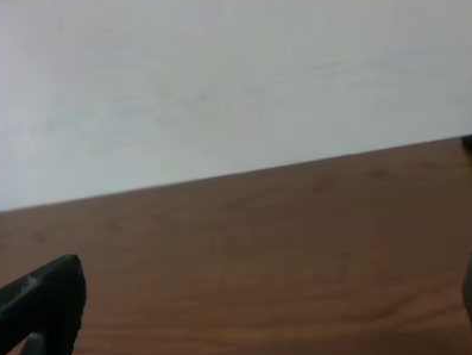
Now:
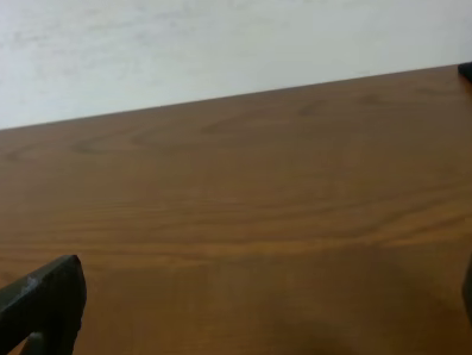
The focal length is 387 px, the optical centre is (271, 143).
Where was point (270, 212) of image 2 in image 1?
[288, 294]
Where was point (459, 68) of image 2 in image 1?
[463, 140]
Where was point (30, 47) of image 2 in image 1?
[60, 131]
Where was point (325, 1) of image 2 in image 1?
[331, 85]
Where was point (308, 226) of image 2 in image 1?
[325, 310]
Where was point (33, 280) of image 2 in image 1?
on the gripper
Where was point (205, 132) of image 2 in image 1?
[222, 210]
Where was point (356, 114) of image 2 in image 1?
[366, 190]
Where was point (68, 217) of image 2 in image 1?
[92, 300]
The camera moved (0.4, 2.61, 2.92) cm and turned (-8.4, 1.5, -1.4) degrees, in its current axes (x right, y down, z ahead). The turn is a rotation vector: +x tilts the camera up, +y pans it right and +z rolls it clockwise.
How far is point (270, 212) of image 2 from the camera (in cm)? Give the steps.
Match in image 1: (288, 294)
Lens distortion: small
Corrected for the turn = (288, 294) rotated by (8.4, -1.5, 1.4) degrees = (274, 232)
Shift in y = 232 - 212 = 20 px
Pixels from centre = 232 - 143 = 89 px
Depth = (focal length * move down - pixels from centre * move ahead) / shift = (387 * 2.61 - 89 * 2.92) / 20 = (1010.07 - 259.88) / 20 = 750.19 / 20 = 37.5 cm
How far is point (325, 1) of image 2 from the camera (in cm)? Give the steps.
Match in image 1: (331, 85)
Lens distortion: small
Corrected for the turn = (331, 85) rotated by (8.4, -1.5, 1.4) degrees = (325, 27)
Shift in y = 27 - 1 = 26 px
Pixels from centre = 27 - 143 = -116 px
Depth = (focal length * move down - pixels from centre * move ahead) / shift = (387 * 2.61 - (-116) * 2.92) / 26 = (1010.07 - (-338.72)) / 26 = 1348.79 / 26 = 51.9 cm
